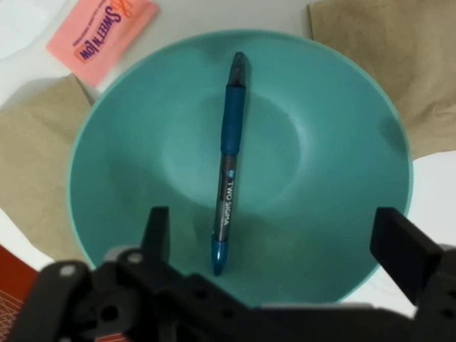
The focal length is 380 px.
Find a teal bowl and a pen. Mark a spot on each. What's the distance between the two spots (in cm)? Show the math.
Teal bowl: pixel (325, 170), depth ≈ 23.5 cm
Pen: pixel (235, 88), depth ≈ 20.2 cm
Offset in the image plane ≈ 7.3 cm
Depth offset = 23.5 − 20.2 = 3.3 cm
Distance = √(offset in the image plane² + depth offset²) = √(7.3² + 3.3²) = 8.0 cm
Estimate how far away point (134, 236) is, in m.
0.22
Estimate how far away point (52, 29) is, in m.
0.21
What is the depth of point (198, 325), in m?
0.08
